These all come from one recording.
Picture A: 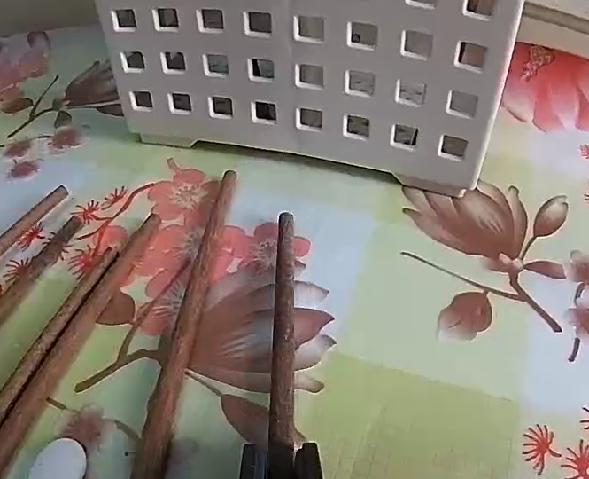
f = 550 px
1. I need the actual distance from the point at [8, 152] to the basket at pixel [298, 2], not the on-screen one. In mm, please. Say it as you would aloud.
one hundred fifty-one millimetres
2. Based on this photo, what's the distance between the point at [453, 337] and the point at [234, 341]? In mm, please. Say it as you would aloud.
sixty-four millimetres
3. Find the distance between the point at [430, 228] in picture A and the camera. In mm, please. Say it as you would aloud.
one hundred eighty-six millimetres
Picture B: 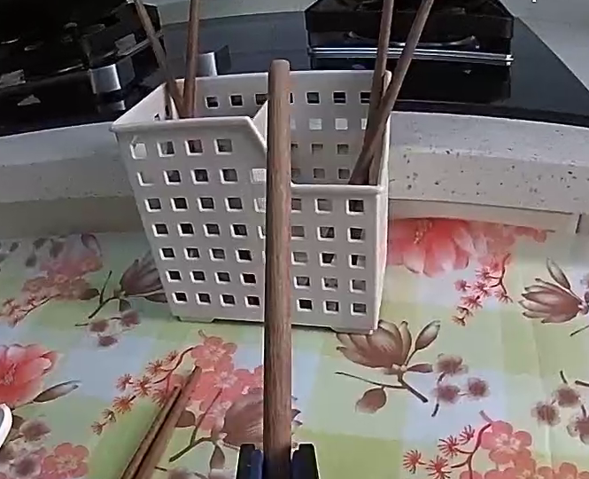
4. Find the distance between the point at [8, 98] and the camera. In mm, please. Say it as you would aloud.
six hundred eleven millimetres
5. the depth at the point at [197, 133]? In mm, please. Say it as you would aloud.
two hundred eighty-two millimetres
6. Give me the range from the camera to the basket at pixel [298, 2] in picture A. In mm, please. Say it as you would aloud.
one hundred fifty-nine millimetres
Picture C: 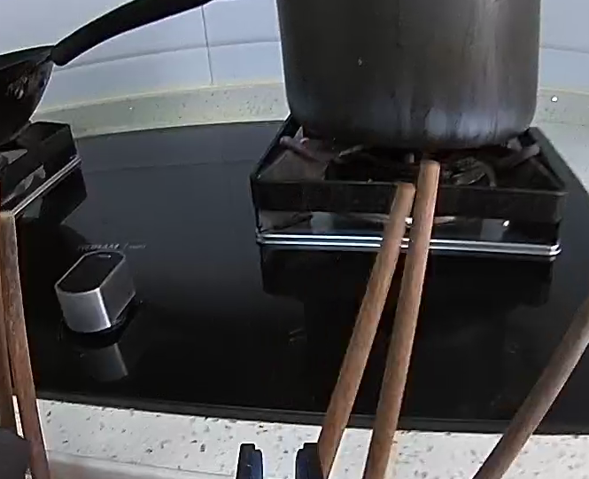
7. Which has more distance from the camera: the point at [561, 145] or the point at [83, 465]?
the point at [561, 145]
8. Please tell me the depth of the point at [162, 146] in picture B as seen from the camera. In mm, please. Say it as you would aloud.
two hundred ninety-two millimetres
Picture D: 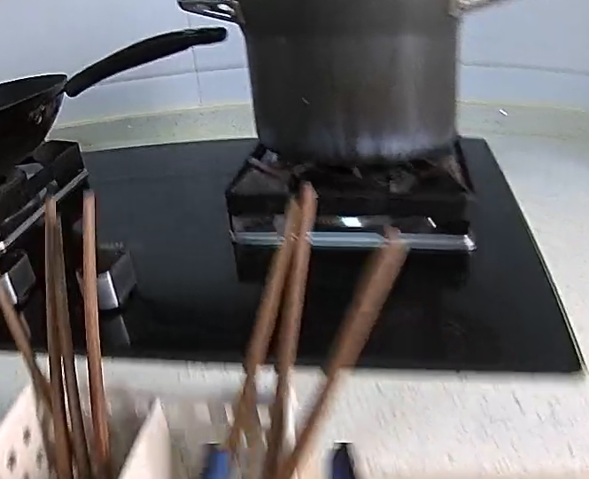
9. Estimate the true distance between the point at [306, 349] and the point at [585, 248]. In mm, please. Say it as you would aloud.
two hundred eighty-one millimetres
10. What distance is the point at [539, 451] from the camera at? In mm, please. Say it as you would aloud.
two hundred fifty-nine millimetres
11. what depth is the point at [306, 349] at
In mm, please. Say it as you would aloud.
three hundred fifty millimetres
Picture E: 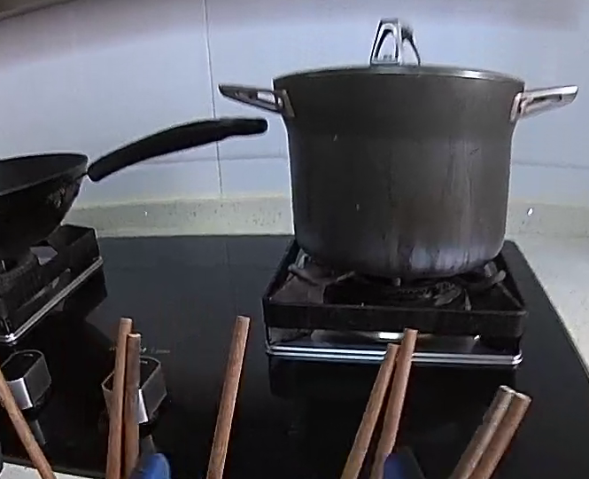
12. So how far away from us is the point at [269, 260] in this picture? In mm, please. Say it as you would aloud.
six hundred thirty-eight millimetres
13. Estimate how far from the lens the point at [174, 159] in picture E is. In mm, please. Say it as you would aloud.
seven hundred ninety-four millimetres
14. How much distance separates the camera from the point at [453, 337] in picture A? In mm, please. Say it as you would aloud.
one hundred fifty-three millimetres
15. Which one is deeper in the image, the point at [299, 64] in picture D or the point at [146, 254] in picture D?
the point at [146, 254] in picture D
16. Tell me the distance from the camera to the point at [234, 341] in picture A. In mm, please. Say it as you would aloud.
one hundred fifty-three millimetres
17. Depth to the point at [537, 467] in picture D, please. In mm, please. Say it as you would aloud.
two hundred fifty-one millimetres
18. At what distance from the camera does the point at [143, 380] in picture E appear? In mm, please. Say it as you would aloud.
three hundred forty-nine millimetres
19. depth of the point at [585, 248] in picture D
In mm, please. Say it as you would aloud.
four hundred forty-seven millimetres
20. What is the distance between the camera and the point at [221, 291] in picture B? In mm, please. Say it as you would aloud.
three hundred forty-four millimetres
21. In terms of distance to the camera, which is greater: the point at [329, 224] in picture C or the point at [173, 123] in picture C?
the point at [173, 123] in picture C
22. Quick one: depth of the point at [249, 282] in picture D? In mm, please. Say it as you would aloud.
four hundred twenty-three millimetres
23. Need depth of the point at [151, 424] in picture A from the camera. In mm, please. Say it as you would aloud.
one hundred thirty millimetres
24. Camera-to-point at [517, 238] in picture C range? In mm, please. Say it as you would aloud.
three hundred forty-three millimetres
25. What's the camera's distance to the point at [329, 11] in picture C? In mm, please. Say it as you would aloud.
three hundred ten millimetres
